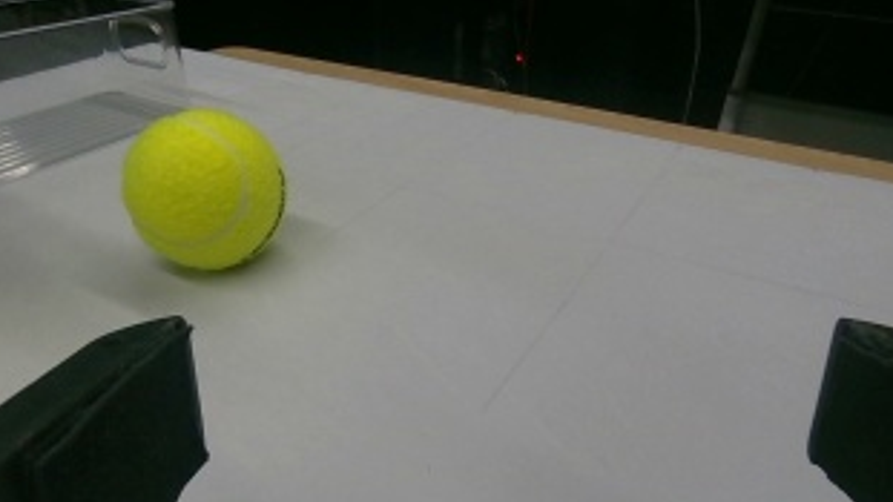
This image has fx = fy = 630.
Looking through the camera, the tennis ball at <202, 162> is about 0.24 metres away.
The tennis ball at <202, 162> has a width of 0.06 metres.
